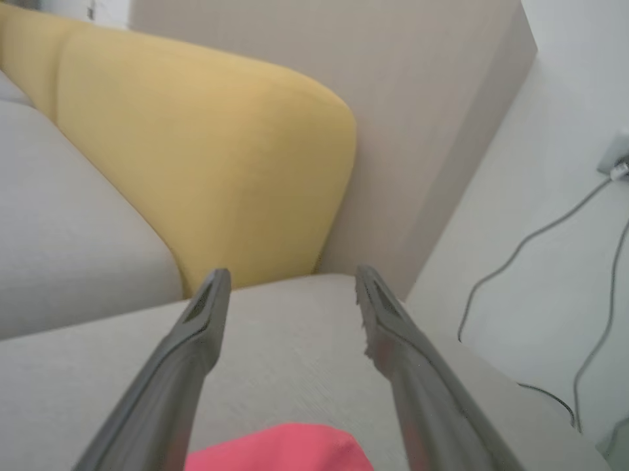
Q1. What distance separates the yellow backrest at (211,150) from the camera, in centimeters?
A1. 52.9

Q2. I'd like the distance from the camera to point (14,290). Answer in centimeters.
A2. 35.3

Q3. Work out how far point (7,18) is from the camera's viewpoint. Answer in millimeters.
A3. 1621

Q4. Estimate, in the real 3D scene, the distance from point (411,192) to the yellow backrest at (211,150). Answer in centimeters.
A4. 39.0

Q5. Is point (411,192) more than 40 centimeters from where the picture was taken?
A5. yep

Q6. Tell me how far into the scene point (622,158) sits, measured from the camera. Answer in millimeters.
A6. 616

